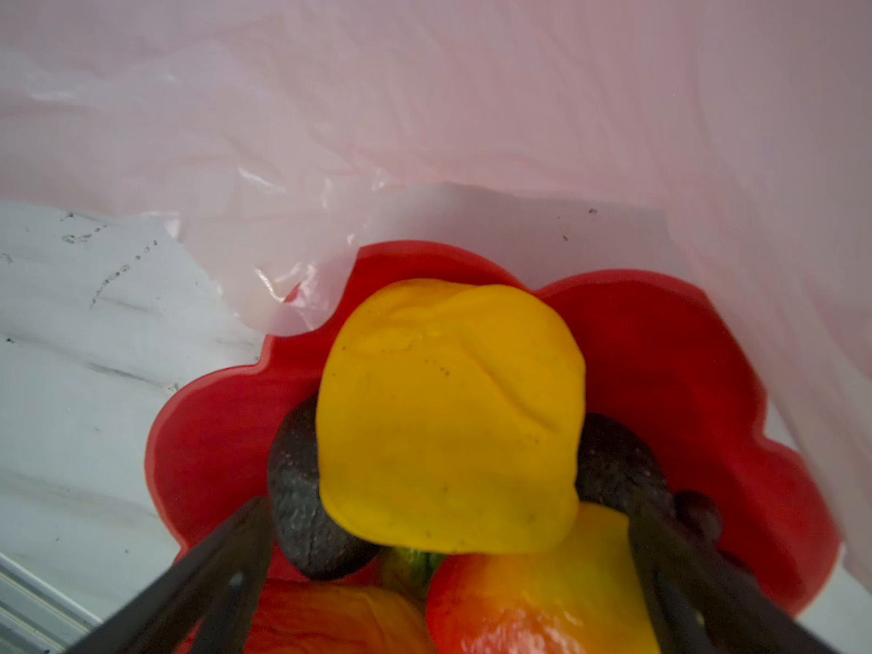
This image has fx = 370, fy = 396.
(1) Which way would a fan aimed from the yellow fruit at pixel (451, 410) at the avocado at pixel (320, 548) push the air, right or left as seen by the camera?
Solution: left
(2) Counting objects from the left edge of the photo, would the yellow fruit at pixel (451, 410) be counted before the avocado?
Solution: no
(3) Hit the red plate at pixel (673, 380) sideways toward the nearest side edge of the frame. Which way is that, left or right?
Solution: right
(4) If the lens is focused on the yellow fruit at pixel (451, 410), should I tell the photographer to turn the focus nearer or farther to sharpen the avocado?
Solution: farther
